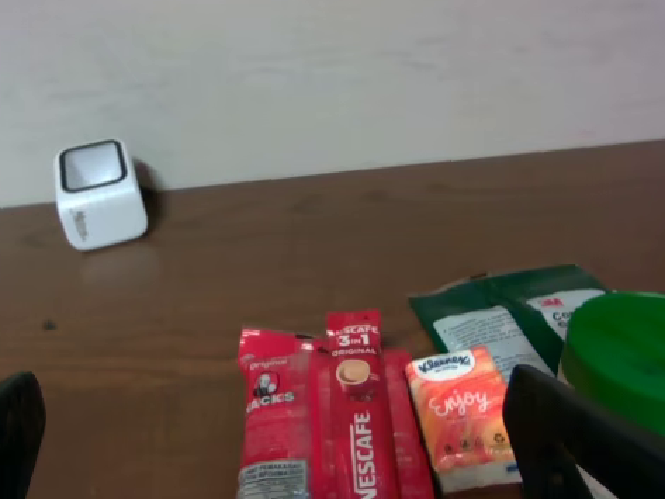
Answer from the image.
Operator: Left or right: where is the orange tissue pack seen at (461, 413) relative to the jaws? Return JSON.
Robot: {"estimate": "right"}
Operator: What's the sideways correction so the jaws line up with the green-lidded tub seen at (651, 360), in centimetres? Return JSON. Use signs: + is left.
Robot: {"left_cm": -16.2}
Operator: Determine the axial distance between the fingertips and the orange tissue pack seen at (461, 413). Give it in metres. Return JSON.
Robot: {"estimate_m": 0.111}
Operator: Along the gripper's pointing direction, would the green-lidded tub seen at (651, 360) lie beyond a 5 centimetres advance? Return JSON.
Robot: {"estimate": true}
